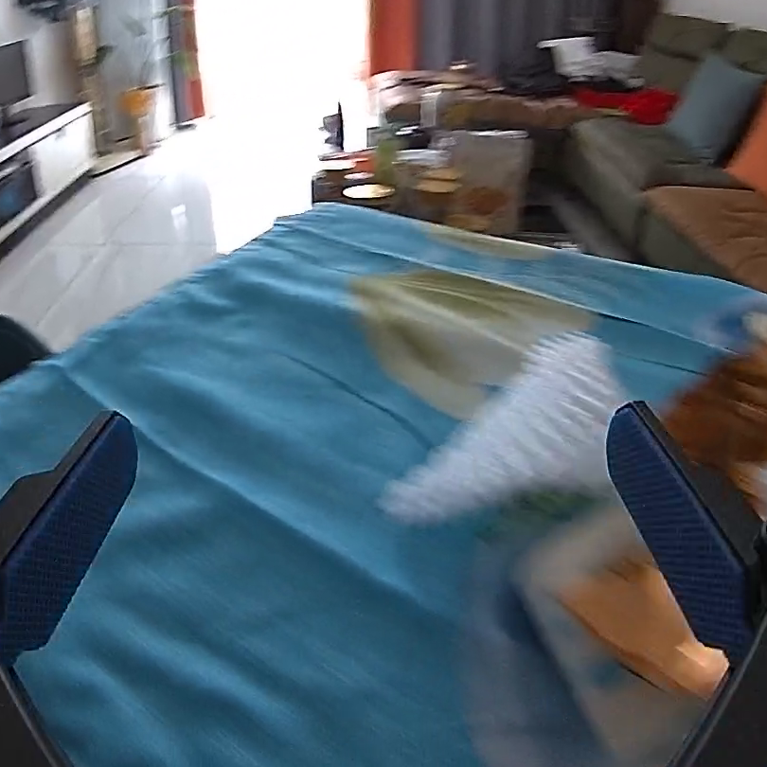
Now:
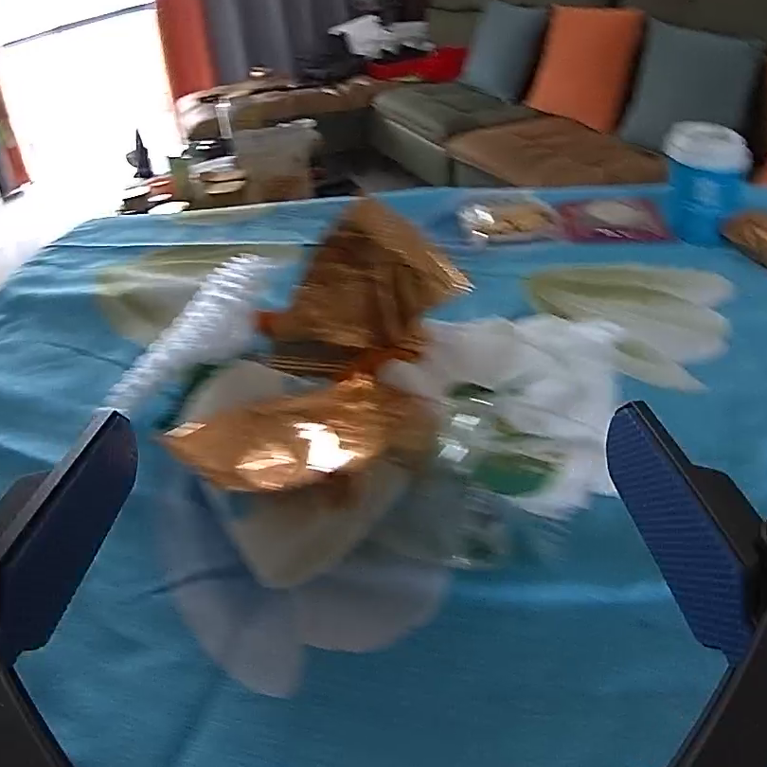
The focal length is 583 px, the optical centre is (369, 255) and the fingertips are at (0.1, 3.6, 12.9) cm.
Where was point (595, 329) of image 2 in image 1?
out of view
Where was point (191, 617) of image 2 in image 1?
out of view
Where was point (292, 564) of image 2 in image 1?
[643, 738]
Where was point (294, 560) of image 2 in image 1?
[648, 734]
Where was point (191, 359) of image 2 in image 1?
[557, 475]
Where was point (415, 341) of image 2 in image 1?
[744, 479]
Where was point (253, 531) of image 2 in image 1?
[613, 703]
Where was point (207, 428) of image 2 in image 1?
[608, 592]
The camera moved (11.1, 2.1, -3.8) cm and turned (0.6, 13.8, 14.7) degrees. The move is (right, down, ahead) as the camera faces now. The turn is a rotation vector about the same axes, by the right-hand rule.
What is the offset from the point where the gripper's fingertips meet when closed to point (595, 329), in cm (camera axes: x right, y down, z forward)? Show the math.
Same point in image 1: out of view, so can't triangulate
Estimated depth ≈ 24.5 cm
Right of the camera ≈ 10.1 cm
Down from the camera ≈ 3.3 cm
Offset = (right, down, depth) - fingertips = (10.1, 3.3, 24.5) - (0.1, 3.6, 12.9) = (10.0, -0.3, 11.6) cm
If I closed now, would that point be between the fingertips? no
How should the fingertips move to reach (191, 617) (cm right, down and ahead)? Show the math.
Same point in image 1: out of view, so can't triangulate
Estimated depth ≈ 16.7 cm
Right of the camera ≈ -6.2 cm
Down from the camera ≈ 12.6 cm
Offset = (right, down, depth) - fingertips = (-6.2, 12.6, 16.7) - (0.1, 3.6, 12.9) = (-6.3, 9.0, 3.8) cm
If I closed now, would that point be between the fingertips? no
